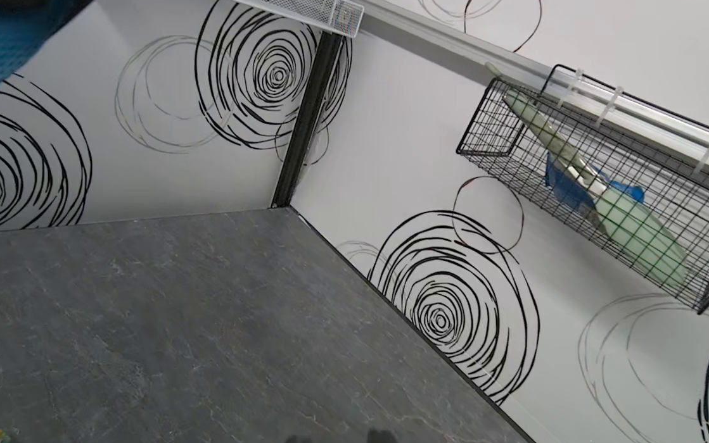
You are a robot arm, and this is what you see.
Query: In this picture, how far from the camera is pixel (494, 217)?
(1) 0.256 m (2) 0.681 m (3) 0.418 m (4) 1.110 m
Result: 2
Query: I'm trying to figure out if pixel (410, 288) or pixel (683, 55) is closer to the camera. Which?
(1) pixel (410, 288) (2) pixel (683, 55)
Result: 2
Query: Does the gap between the lens and pixel (252, 389) exceed 1.1 m?
(1) No (2) Yes
Result: 1
Query: Say the depth of pixel (490, 336).
(1) 0.692 m (2) 0.383 m
Result: 1
Query: Find the distance between pixel (288, 276) and the camera.
(1) 0.713 m (2) 0.334 m
Result: 1
Query: Estimate how far from the lens pixel (674, 84) is.
(1) 0.506 m (2) 0.979 m (3) 3.660 m (4) 1.893 m
Result: 1
Query: Pixel (288, 276) to pixel (494, 217), how far?
(1) 0.346 m (2) 0.542 m
Result: 1
Query: Estimate the real-world distance between pixel (683, 55) and pixel (674, 84).
(1) 0.062 m (2) 0.031 m
Result: 2
